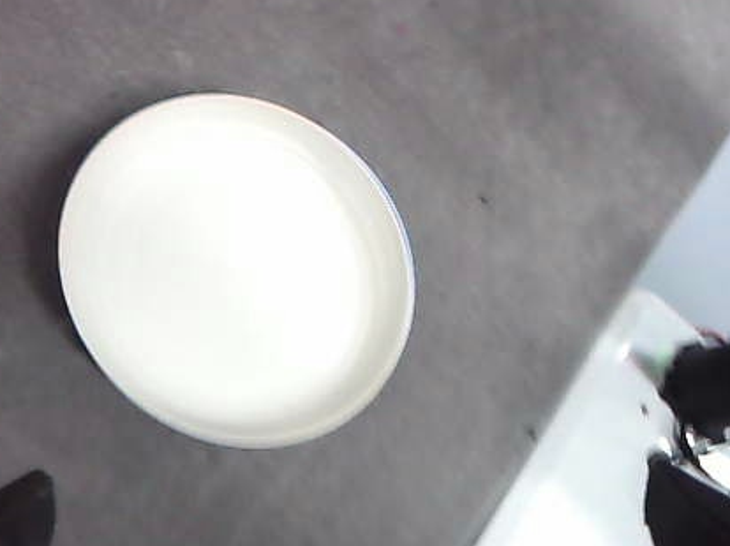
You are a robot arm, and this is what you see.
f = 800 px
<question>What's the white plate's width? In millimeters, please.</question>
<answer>207mm</answer>
